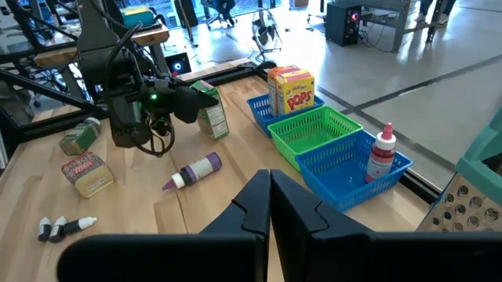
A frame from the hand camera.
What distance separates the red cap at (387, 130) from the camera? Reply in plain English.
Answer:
Looking through the camera, the red cap at (387, 130) is about 375 mm away.
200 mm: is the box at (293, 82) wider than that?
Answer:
No.
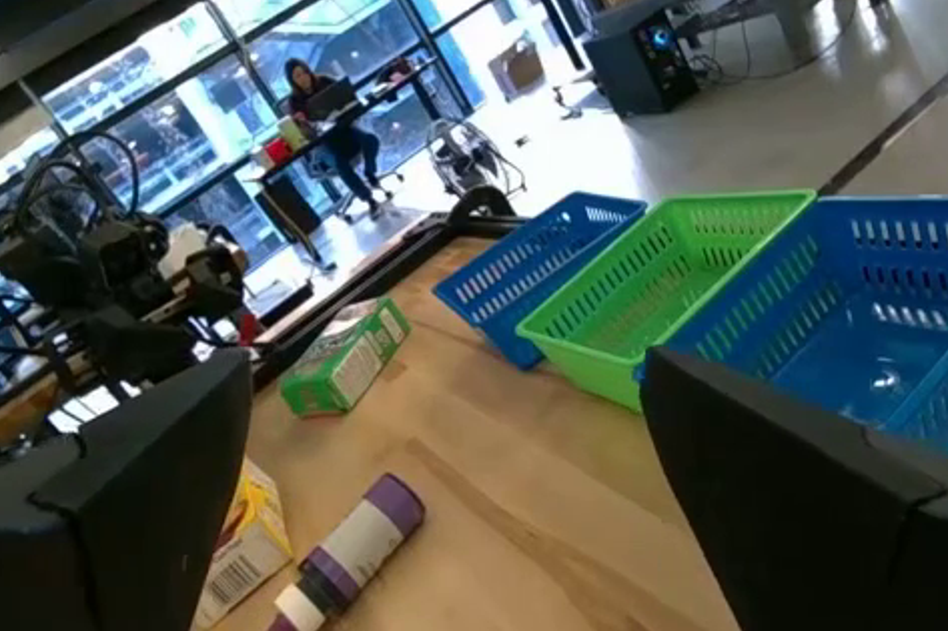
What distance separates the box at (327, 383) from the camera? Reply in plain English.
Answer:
Looking through the camera, the box at (327, 383) is about 561 mm away.
